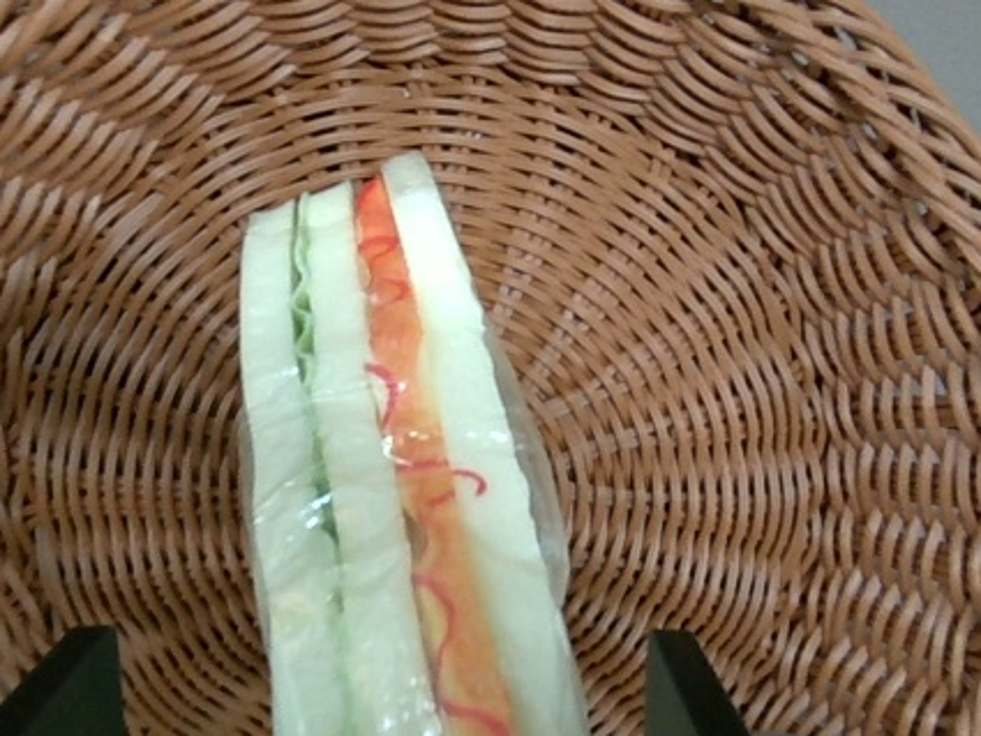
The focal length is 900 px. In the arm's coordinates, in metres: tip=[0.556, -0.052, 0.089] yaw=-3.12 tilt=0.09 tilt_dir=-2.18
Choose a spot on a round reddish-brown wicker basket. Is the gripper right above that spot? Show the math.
Round reddish-brown wicker basket: at (760, 278)
Going straight down, the gripper lands at: (390, 644)
Gap right in the picture ≈ 0.097 m
Gap up in the picture ≈ 0.065 m
Picture right, in the arm's axes = (cos(yaw), sin(yaw)) = (cos(-3.12), sin(-3.12)) = (-1.000, -0.022)
Picture up, in the arm's axes = (-sin(yaw), cos(yaw)) = (0.022, -1.000)
Move = gap right · picture right + gap up · picture up = 0.097 · (-1.000, -0.022) + 0.065 · (0.022, -1.000) = (-0.096, -0.067) m
New position = tip + move = (0.556, -0.052) + (-0.096, -0.067) = (0.460, -0.119) m
Distance to move = √((-0.096)² + (-0.067)²) = 0.117 m
Lined up (within 0.02 m)? 0.117 ≥ 0.02, so no
